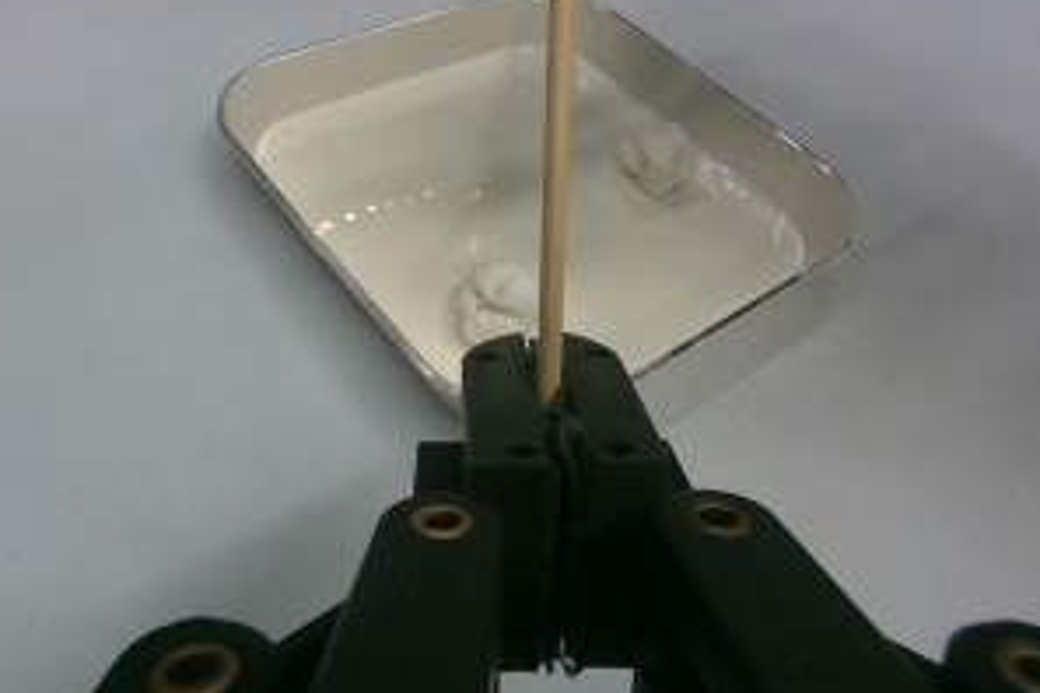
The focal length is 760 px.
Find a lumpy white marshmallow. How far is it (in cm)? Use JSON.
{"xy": [656, 152], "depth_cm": 23.8}
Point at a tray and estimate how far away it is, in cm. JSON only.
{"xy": [383, 124], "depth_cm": 24.7}
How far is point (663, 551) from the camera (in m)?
0.071
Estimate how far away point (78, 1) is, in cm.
27.2
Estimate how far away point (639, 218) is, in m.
0.234
